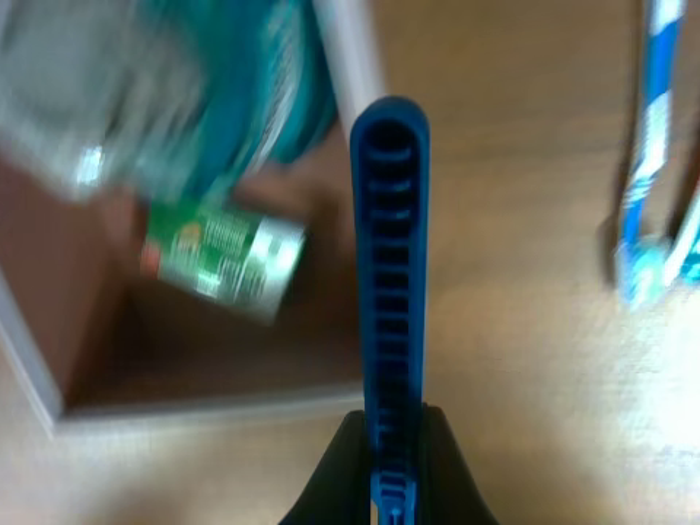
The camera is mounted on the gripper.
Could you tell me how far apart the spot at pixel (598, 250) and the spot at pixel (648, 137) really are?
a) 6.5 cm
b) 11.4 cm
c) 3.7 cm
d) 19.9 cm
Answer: a
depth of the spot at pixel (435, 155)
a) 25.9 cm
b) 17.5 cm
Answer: a
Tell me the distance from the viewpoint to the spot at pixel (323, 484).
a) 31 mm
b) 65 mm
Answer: b
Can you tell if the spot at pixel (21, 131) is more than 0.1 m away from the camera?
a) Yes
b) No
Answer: a
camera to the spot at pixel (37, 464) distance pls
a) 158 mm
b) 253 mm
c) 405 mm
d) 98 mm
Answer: c
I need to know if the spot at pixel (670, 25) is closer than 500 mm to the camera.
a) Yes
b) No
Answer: a
